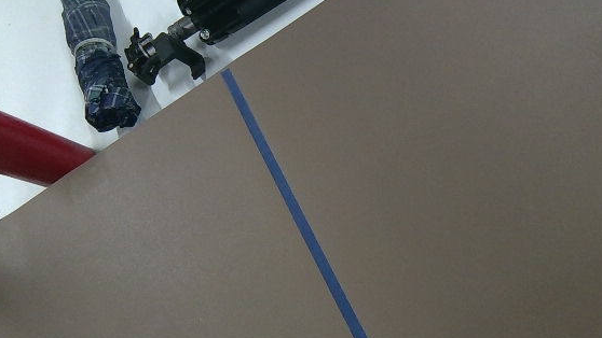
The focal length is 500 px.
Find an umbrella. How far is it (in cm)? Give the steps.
Pixel: (110, 104)
Opposite edges: (74, 53), (116, 43)
Size in pixels = sqrt((116 - 74)^2 + (53 - 43)^2) = 43 px
Actual size: about 5.0 cm
Distance = focal length * actual size / size in pixels = 500 * 5.0 / 43 = 58.1 cm
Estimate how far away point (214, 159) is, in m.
0.48
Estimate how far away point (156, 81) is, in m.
0.63
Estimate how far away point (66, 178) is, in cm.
52.4
